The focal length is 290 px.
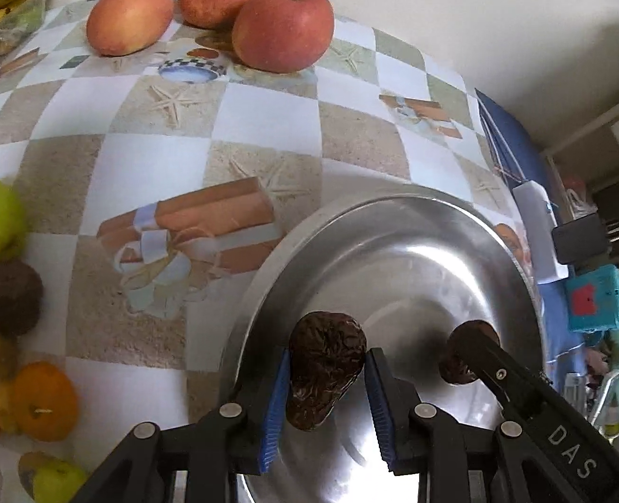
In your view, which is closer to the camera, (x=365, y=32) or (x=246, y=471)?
(x=246, y=471)

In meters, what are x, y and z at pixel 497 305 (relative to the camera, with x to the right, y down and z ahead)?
(0.135, 0.036, 0.175)

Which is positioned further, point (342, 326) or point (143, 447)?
point (342, 326)

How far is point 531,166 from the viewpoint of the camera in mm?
330

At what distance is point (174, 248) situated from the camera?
0.131 metres

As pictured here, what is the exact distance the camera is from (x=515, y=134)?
1.131ft

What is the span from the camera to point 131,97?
0.469 feet

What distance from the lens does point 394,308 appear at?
0.530 feet

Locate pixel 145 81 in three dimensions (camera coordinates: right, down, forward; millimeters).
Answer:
(-112, -119, 151)

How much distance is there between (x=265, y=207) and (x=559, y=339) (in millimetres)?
332

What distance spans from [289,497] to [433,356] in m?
0.118

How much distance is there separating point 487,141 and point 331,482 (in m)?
0.366

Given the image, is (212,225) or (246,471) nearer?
(246,471)

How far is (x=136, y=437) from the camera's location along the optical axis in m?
0.058

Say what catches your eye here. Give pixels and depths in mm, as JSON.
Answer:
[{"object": "dark brown wrinkled fruit", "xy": [325, 372], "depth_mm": 110}, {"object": "steel bowl", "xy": [395, 204], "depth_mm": 152}]

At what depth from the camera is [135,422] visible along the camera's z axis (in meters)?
0.099

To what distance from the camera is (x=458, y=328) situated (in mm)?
142

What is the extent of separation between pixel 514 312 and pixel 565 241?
13.3 centimetres
